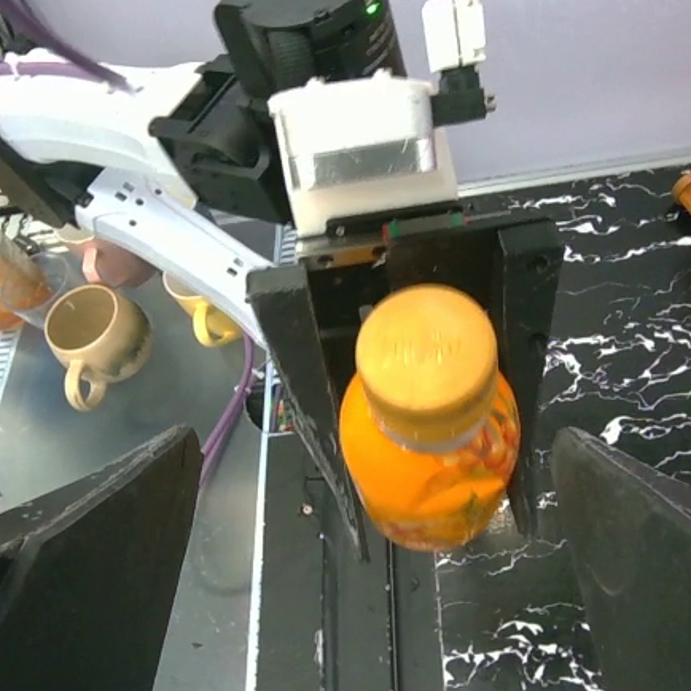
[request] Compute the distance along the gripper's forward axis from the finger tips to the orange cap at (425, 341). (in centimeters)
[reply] Still 3.1cm.
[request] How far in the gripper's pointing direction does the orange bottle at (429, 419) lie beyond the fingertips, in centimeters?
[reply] 1.3cm in the pointing direction.
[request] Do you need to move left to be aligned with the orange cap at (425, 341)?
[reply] No
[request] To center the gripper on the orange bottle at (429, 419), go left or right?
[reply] Right, no doubt.
